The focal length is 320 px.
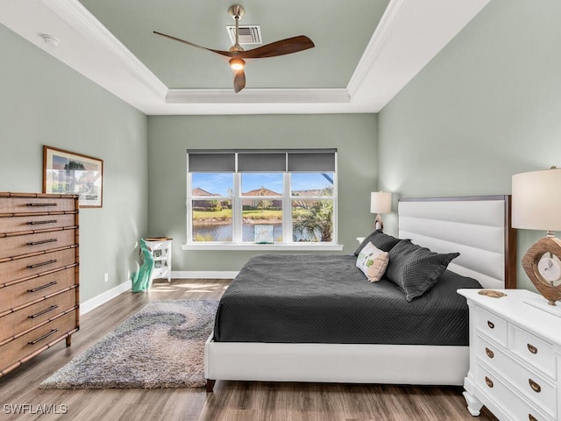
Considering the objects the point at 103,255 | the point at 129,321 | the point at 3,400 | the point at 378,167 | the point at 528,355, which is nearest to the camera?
the point at 528,355

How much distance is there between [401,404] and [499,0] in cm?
275

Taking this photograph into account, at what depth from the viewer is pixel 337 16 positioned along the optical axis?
9.01ft

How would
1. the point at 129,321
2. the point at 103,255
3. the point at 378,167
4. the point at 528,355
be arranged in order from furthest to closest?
the point at 378,167
the point at 103,255
the point at 129,321
the point at 528,355

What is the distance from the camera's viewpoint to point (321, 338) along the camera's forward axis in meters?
2.08

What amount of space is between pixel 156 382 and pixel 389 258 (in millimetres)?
2018

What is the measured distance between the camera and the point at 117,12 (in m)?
2.65

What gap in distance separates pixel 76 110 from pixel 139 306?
7.68ft

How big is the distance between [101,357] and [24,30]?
2759mm

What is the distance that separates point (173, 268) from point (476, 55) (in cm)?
477

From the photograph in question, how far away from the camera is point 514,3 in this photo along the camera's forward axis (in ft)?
6.66

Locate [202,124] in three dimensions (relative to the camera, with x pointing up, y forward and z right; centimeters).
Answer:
(139, 513, -126)

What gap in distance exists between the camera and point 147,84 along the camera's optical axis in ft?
13.0

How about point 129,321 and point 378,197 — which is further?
point 378,197

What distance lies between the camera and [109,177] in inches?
163

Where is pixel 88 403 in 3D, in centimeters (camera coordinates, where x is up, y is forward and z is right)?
(-122, 201, -121)

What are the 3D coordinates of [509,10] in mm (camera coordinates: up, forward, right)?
(1301, 2072, 1489)

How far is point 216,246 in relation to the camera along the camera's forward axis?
5.11m

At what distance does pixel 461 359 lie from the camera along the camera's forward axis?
201 centimetres

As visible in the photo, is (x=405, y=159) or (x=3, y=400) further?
(x=405, y=159)

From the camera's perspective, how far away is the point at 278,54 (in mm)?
2602

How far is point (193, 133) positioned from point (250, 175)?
1135mm

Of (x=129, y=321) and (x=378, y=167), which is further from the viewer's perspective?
(x=378, y=167)
